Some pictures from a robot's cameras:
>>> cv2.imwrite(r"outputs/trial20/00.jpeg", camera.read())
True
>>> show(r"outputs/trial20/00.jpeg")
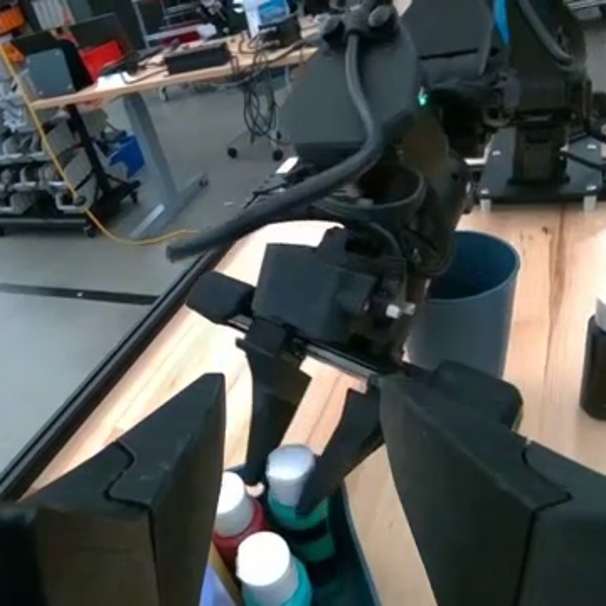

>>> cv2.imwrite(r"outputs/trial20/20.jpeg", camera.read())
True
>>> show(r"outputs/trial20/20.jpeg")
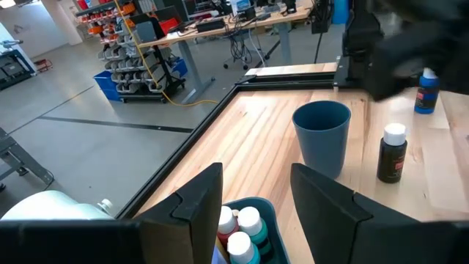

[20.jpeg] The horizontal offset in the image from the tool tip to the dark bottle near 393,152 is 22.3 centimetres to the right.
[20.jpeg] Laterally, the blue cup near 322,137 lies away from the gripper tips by 11.6 centimetres to the right.
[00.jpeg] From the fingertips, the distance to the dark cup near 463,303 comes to 26.2 centimetres.
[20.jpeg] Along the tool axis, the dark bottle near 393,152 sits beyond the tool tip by 22.5 centimetres.
